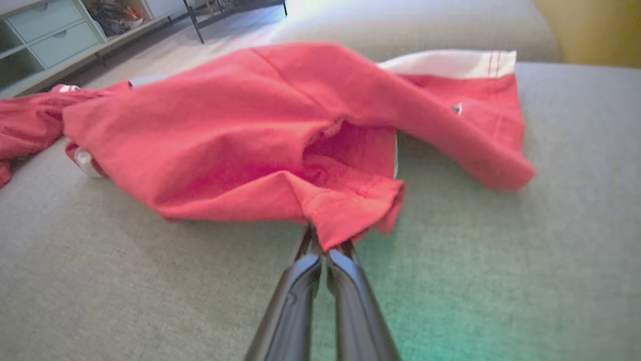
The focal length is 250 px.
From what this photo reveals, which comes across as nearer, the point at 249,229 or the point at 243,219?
the point at 243,219

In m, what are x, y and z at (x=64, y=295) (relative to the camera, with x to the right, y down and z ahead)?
(-0.152, 0.068, 0.136)

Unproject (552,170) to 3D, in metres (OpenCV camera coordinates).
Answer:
(0.133, -0.006, 0.140)

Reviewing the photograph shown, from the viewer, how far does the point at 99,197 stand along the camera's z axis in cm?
18.9

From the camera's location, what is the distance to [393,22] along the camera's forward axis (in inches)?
18.50

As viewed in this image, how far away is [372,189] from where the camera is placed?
121 millimetres

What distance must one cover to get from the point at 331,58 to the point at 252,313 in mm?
126

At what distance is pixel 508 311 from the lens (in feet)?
0.311

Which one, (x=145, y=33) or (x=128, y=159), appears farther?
(x=145, y=33)

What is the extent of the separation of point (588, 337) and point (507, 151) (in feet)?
0.277

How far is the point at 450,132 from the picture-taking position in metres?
0.123

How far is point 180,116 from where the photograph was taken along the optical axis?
13.2 cm

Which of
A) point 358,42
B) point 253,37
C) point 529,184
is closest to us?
point 529,184

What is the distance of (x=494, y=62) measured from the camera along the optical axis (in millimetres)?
196

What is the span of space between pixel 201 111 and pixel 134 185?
0.049 metres

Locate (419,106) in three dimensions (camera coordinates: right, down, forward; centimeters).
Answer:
(4.7, -3.5, 12.1)

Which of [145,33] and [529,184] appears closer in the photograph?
[529,184]

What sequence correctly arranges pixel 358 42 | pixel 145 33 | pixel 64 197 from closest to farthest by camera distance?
pixel 64 197 < pixel 358 42 < pixel 145 33

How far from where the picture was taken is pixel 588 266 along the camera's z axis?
3.98 inches

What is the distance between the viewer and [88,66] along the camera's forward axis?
6.450ft

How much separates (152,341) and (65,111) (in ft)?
0.527

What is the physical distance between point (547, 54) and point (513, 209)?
44.0 cm

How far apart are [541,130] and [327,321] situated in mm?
184
